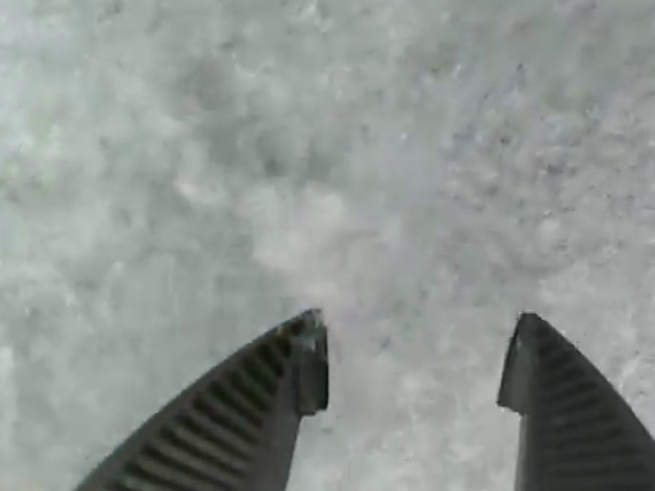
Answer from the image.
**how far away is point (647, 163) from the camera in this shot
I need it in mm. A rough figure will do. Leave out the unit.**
209

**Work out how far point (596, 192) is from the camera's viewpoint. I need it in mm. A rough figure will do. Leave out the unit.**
213

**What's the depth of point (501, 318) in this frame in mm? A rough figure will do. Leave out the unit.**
232

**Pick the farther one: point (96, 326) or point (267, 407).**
point (96, 326)

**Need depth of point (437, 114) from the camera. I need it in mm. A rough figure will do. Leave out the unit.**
203

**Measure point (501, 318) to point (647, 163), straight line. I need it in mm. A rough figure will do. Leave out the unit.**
71

